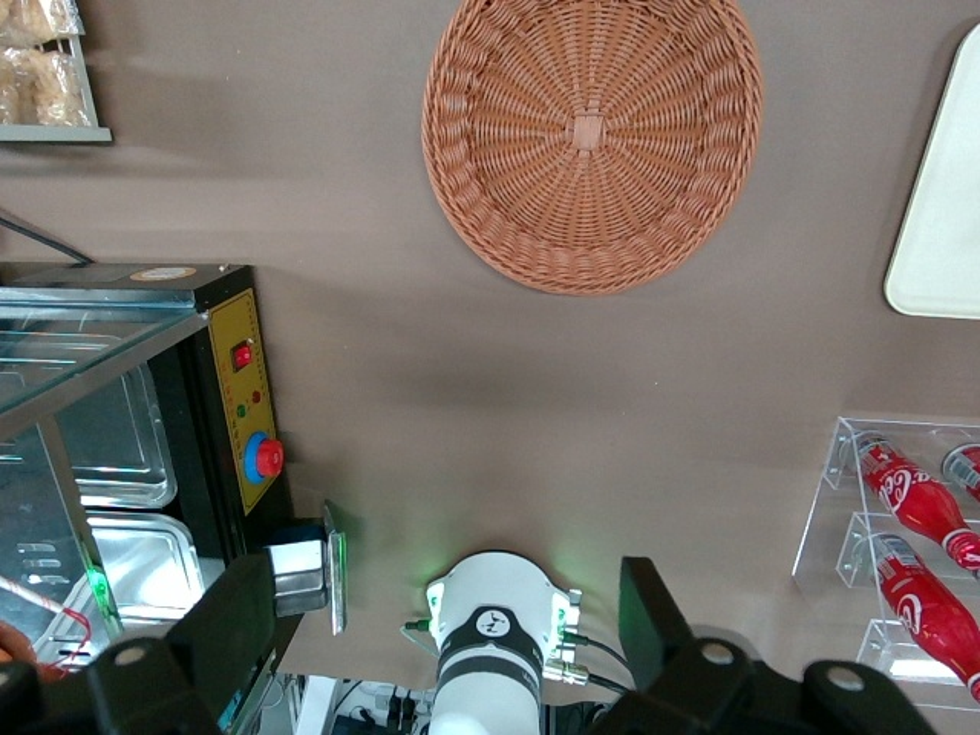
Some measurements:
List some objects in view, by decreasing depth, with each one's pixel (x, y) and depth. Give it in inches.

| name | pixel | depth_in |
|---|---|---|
| clear acrylic bottle rack | [835, 562] | 28.6 |
| metal tray | [150, 562] | 26.1 |
| metal tray | [115, 441] | 24.9 |
| white rectangular tray | [934, 270] | 23.1 |
| packaged bread | [57, 91] | 22.6 |
| round wicker basket | [573, 146] | 22.2 |
| white rack | [71, 45] | 22.1 |
| red soda bottle | [914, 498] | 21.9 |
| red soda bottle | [933, 617] | 20.0 |

